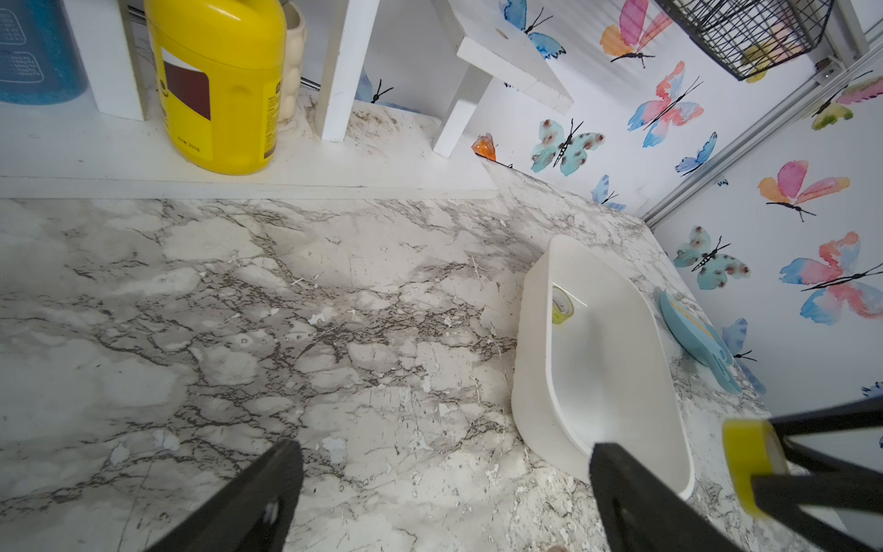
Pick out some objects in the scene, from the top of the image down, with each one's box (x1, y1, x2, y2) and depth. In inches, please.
yellow plastic bottle: [145, 0, 286, 175]; 7.2 in
white wooden shelf: [432, 0, 573, 157]; 11.1 in
beige container: [280, 1, 308, 121]; 9.9 in
white wooden shelf: [0, 89, 496, 199]; 8.7 in
white plastic bin: [512, 236, 694, 499]; 14.2 in
yellow tape roll: [552, 286, 574, 325]; 14.6 in
teal plastic object: [659, 292, 742, 394]; 19.9 in

